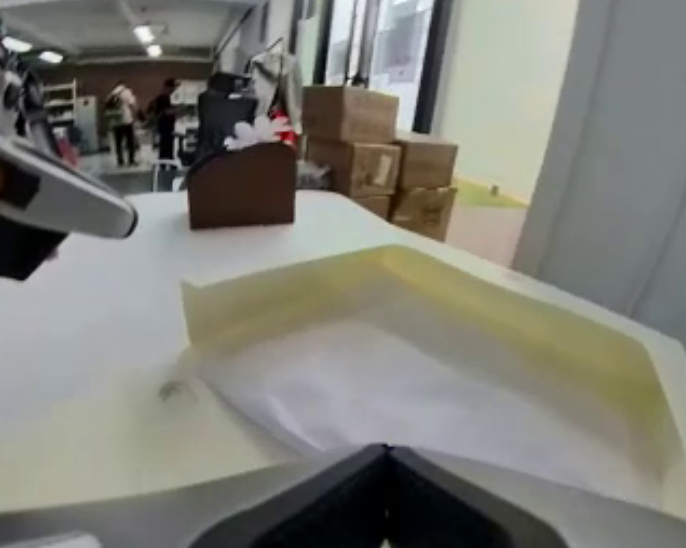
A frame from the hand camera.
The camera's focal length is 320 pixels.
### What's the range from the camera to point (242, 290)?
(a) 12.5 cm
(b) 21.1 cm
(b)

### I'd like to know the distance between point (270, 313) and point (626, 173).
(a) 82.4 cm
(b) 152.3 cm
(a)

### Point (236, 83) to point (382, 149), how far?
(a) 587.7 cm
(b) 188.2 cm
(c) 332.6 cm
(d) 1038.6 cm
(b)

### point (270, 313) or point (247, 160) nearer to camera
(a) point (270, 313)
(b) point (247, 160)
(a)

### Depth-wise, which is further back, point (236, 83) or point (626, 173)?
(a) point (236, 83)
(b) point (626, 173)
(a)

